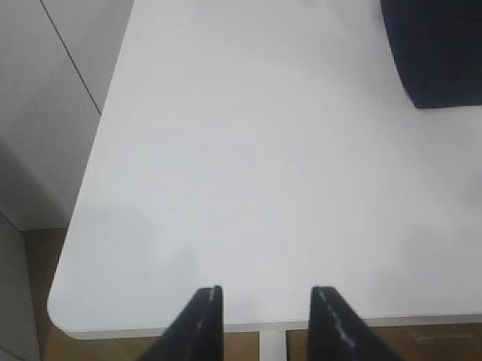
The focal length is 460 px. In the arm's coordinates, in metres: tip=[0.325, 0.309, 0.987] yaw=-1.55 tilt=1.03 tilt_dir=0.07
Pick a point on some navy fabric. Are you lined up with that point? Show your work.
Navy fabric: at (447, 34)
Spot straight below the gripper: below the image
Offset right in the image: about 0.135 m
Offset up in the image: about 0.278 m
Image right, in the arm's axes = (cos(yaw), sin(yaw)) = (cos(-1.55), sin(-1.55)) = (0.021, -1.000)
Image up, in the arm's axes = (-sin(yaw), cos(yaw)) = (1.000, 0.021)
Move = offset right * image right + offset up * image up = 0.135 * (0.021, -1.000) + 0.278 * (1.000, 0.021) = (0.281, -0.129) m
Target = tip + move = (0.325, 0.309) + (0.281, -0.129) = (0.606, 0.180) m
Distance to move = sqrt(0.281^2 + (-0.129)^2) = 0.309 m
Lined up (within 0.02 m)? 0.309 >= 0.02, so no
